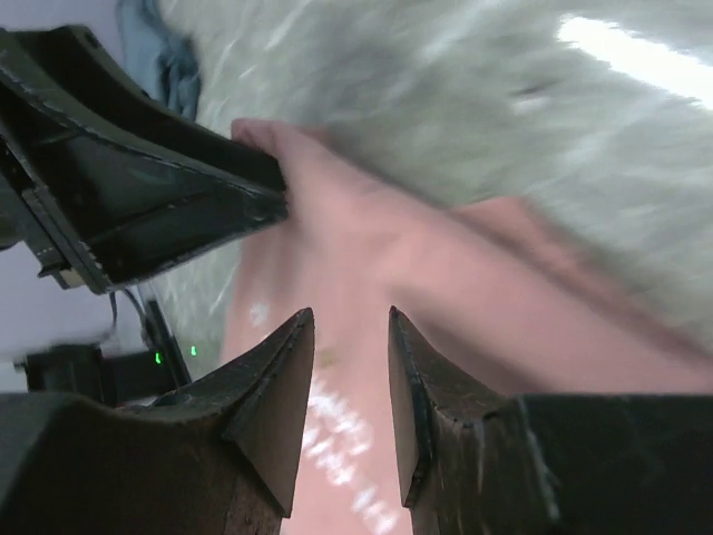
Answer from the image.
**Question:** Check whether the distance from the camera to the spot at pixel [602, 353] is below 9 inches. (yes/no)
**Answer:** Yes.

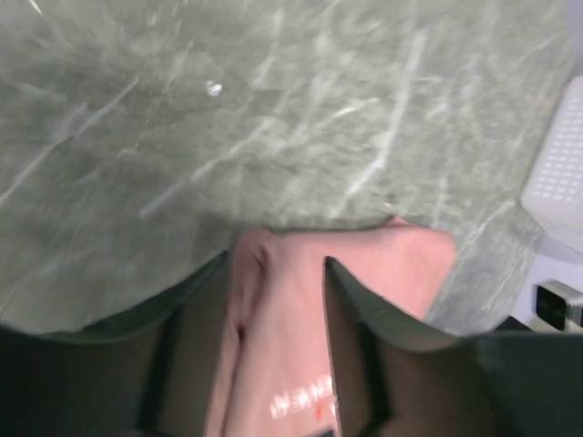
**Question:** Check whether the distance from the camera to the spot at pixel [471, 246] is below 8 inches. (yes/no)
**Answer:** No.

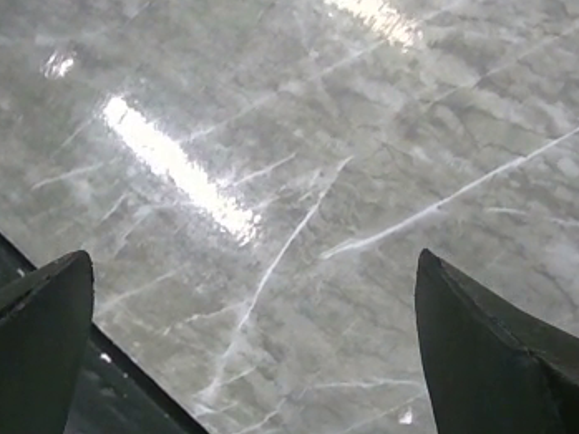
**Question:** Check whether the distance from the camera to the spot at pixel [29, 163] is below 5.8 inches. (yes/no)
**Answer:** No.

